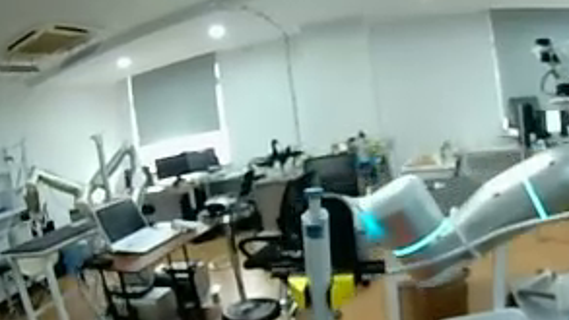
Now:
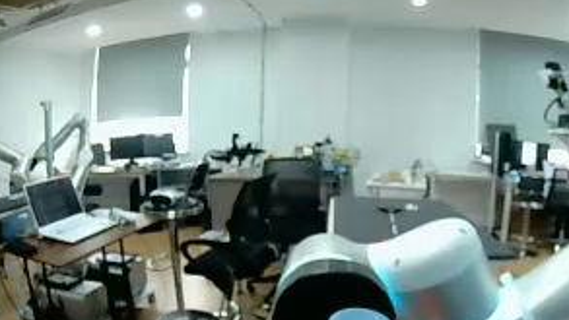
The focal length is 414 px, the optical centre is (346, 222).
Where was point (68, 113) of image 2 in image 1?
[116, 142]
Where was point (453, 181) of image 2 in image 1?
[483, 157]
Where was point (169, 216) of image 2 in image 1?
[225, 220]
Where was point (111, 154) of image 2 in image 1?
[158, 174]
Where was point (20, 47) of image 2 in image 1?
[55, 88]
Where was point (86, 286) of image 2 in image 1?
[156, 292]
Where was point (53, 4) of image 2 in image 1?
[82, 46]
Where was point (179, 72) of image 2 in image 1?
[212, 89]
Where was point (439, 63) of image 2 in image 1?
[455, 46]
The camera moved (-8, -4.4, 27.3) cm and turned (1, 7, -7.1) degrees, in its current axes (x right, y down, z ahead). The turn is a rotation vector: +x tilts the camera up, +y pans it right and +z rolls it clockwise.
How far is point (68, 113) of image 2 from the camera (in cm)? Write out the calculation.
Same point in image 1: (116, 142)
Lens distortion: too large to triangulate
Estimated depth ≈ 470.9 cm
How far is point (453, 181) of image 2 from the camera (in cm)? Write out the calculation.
Same point in image 1: (483, 157)
Lens distortion: too large to triangulate
Estimated depth ≈ 476.6 cm
